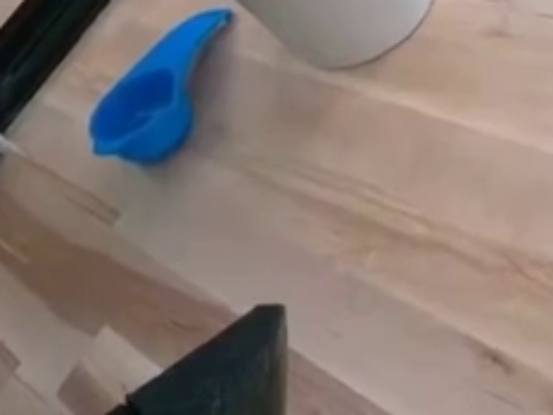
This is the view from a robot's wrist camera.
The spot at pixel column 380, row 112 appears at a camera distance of 40 cm.
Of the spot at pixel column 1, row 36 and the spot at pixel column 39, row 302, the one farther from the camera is the spot at pixel column 1, row 36.
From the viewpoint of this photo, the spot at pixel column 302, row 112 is 44 cm away.
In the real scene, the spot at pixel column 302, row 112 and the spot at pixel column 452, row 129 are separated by 10 cm, point to point.
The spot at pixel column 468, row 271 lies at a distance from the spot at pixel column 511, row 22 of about 14 cm.
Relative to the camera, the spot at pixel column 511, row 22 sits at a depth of 39 cm.
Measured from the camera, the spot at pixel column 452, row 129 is 37 cm away.
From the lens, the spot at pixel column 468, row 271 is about 33 cm away.
